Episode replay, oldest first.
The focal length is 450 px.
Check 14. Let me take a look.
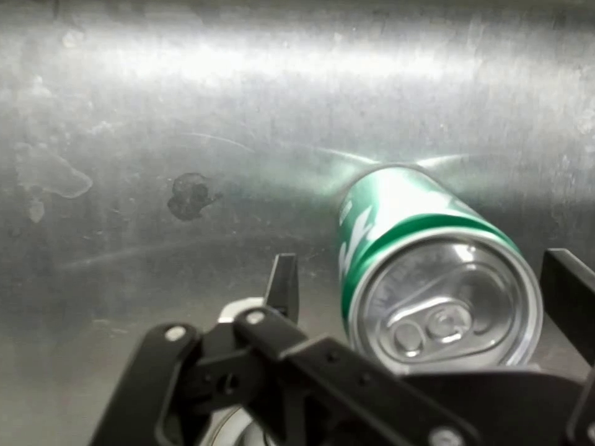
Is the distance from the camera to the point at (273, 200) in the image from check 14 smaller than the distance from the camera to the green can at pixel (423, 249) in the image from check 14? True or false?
false

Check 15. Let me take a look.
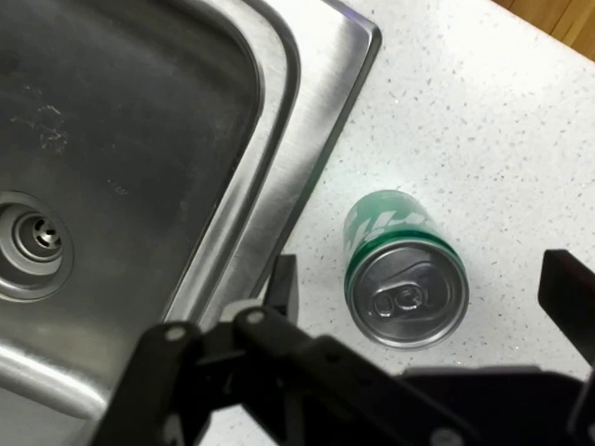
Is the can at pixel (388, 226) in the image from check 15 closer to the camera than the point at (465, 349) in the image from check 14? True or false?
false

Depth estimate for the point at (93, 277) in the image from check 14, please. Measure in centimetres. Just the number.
22.7

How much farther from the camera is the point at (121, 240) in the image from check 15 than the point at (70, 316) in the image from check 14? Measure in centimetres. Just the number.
22.7

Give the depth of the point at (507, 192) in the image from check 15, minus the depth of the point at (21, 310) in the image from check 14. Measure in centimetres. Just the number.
7.6

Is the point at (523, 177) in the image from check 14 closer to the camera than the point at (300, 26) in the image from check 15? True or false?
true

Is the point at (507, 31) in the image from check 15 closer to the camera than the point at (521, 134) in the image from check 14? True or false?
false

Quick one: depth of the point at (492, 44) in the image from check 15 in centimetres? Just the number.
27.6

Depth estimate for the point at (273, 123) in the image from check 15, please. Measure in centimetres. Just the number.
28.0

